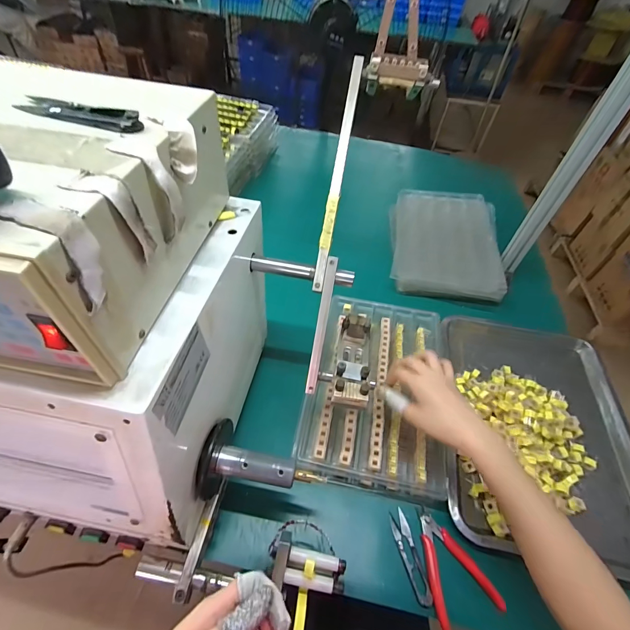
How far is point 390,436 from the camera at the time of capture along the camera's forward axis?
470mm

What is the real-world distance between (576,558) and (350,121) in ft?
1.69

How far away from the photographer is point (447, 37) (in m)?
2.15

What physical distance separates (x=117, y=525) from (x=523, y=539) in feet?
1.34

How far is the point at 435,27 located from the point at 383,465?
2.73 meters

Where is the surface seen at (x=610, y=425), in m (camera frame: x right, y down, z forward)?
(0.476, 0.178, 0.534)

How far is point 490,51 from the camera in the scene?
1.99 metres

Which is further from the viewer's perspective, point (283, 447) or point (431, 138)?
point (431, 138)

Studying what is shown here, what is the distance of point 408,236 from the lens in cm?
75.0

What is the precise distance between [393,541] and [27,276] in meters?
0.48

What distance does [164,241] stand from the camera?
0.851 feet

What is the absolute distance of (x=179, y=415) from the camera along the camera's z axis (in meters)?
0.28

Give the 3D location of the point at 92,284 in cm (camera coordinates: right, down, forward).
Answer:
(-12.6, -1.8, 18.8)

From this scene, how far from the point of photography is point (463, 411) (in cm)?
38.1

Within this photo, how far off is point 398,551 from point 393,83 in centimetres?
57.8

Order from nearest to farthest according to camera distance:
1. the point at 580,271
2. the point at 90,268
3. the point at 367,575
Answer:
the point at 90,268
the point at 367,575
the point at 580,271

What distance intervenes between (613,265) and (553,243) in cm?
42.2

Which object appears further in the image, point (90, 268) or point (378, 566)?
point (378, 566)

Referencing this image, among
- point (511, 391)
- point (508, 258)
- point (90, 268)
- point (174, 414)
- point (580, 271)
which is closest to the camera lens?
point (90, 268)

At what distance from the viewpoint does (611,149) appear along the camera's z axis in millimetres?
1567

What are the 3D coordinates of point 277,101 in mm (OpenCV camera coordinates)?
(-279, -1602, 2488)

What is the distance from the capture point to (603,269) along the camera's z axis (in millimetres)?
1496

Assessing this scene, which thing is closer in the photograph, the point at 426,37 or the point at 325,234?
the point at 325,234
